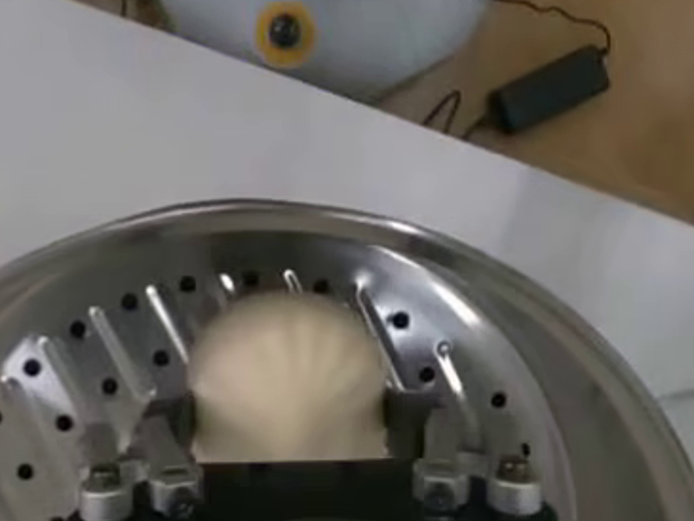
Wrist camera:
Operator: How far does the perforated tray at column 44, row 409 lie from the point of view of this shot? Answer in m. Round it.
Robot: Maybe 0.23m.
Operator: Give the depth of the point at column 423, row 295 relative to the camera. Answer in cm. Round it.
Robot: 25cm or so.
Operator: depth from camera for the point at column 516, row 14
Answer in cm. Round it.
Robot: 119cm.
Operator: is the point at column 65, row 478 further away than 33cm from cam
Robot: No.
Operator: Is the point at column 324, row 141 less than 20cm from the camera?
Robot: No.
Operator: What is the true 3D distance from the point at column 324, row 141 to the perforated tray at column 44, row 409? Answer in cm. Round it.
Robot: Around 24cm, point to point.
